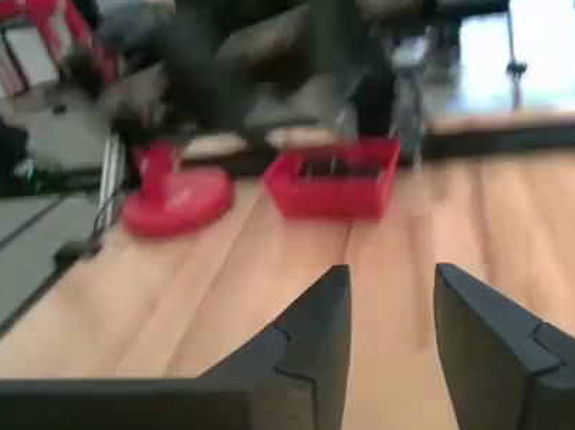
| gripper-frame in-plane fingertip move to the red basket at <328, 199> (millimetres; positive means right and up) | (-36, -121) |
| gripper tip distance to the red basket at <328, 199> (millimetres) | 410 |
